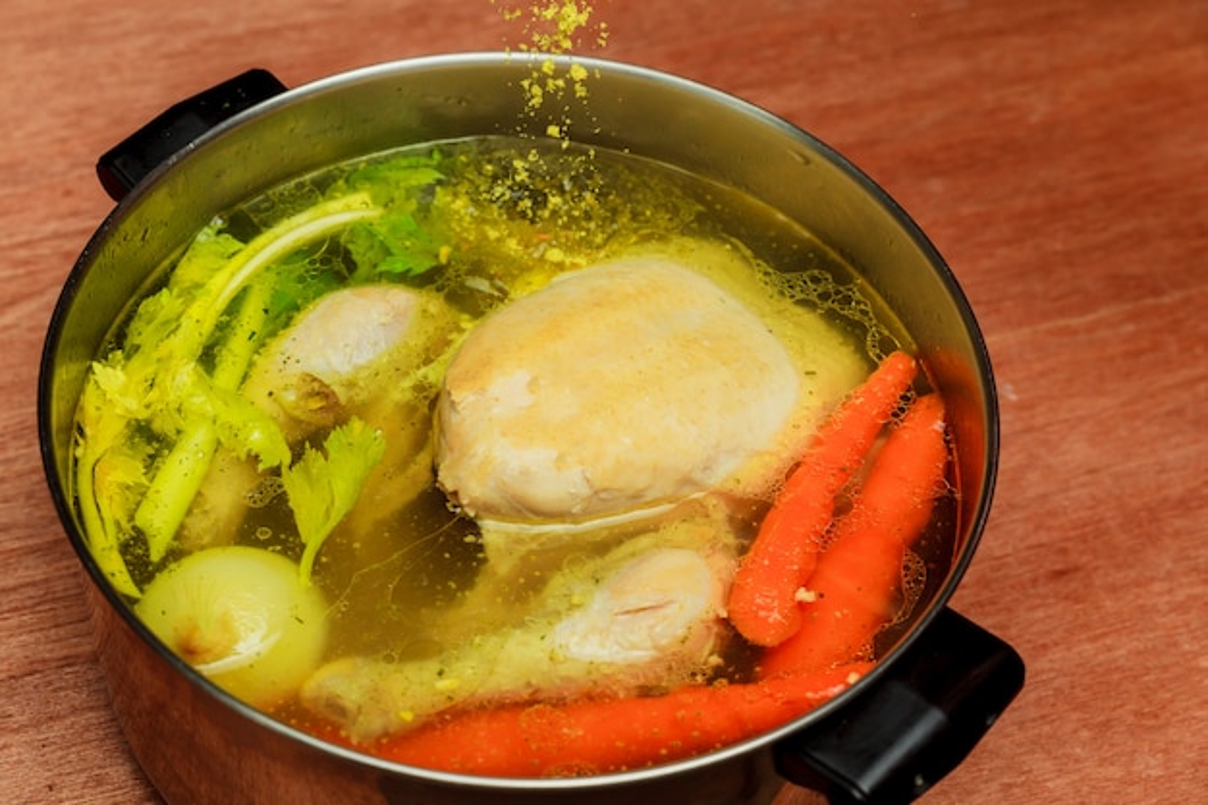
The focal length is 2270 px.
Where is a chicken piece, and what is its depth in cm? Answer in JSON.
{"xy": [552, 645], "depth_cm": 66.1}
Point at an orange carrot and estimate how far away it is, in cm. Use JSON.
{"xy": [612, 728], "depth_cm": 64.0}
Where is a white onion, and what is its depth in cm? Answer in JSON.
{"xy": [240, 620], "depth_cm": 64.5}
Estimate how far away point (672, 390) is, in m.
0.70
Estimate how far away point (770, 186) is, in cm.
77.8
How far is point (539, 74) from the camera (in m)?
0.77
